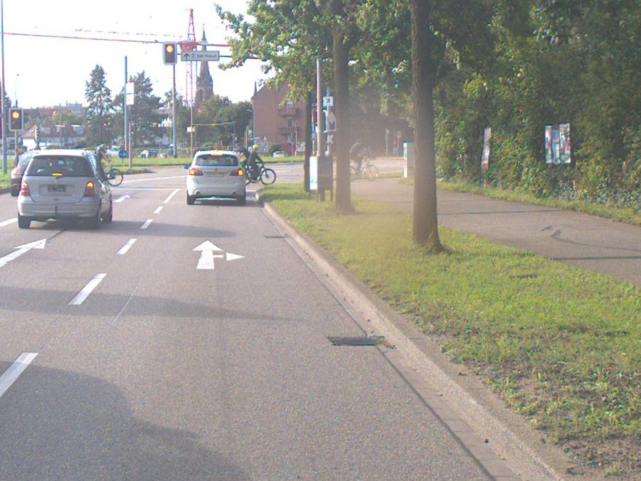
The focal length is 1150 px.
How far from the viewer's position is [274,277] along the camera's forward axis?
1522cm

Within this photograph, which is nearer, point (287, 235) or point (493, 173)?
point (287, 235)

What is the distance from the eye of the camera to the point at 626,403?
21.4 ft

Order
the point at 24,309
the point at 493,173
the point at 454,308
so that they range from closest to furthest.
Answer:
1. the point at 454,308
2. the point at 24,309
3. the point at 493,173

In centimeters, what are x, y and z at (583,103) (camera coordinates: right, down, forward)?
(583, -291, 2575)

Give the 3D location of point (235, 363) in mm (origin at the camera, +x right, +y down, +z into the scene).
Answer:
(-643, 881, 8715)

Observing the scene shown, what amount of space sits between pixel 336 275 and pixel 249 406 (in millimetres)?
7574

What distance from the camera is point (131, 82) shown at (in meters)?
65.5

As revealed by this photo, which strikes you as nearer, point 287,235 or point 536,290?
point 536,290

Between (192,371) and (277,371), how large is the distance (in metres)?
0.63

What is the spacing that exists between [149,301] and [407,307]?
319cm

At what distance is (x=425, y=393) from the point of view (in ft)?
25.7

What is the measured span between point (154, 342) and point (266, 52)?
24066mm

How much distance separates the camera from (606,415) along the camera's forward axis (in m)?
6.26

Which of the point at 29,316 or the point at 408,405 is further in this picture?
the point at 29,316

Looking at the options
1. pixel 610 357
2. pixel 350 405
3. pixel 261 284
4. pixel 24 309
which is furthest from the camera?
pixel 261 284

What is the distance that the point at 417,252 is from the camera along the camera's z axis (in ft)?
52.6

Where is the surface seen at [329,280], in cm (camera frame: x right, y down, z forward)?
(10, 49, 1478)

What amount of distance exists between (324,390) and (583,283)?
602cm

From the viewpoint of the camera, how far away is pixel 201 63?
167ft

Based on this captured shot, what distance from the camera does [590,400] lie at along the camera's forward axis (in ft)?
21.3

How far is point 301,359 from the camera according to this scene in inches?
359

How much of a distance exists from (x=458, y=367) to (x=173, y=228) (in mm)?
16420
